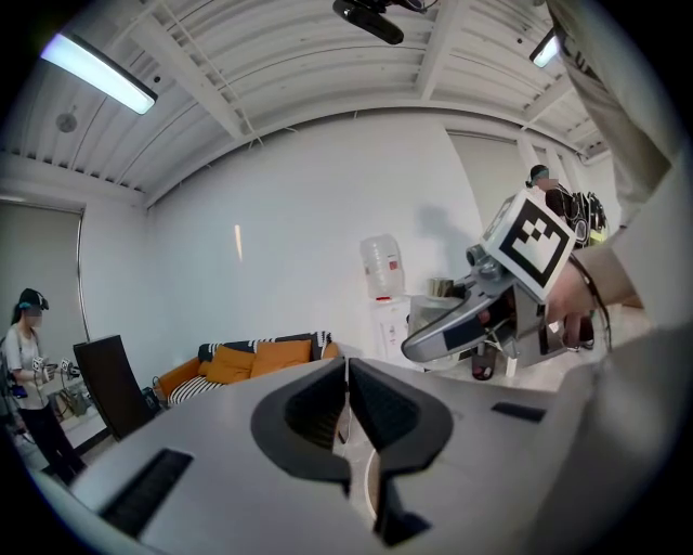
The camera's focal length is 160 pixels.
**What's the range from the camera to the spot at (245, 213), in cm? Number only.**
146

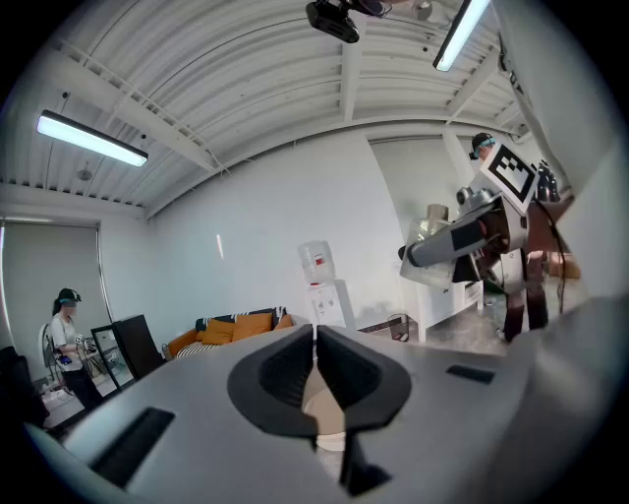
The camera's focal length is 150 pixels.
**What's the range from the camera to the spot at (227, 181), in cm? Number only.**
194

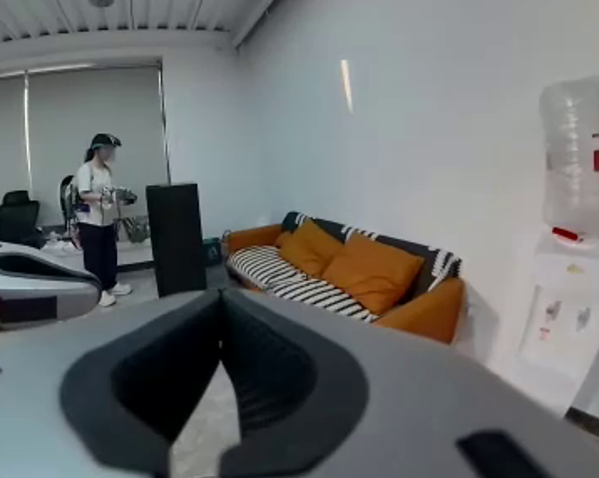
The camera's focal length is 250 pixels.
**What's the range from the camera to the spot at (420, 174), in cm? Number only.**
140

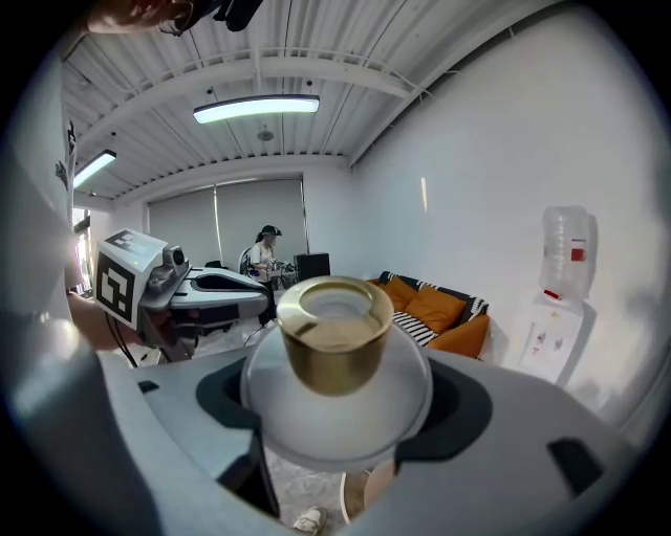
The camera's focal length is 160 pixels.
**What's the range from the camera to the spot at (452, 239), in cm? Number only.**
132

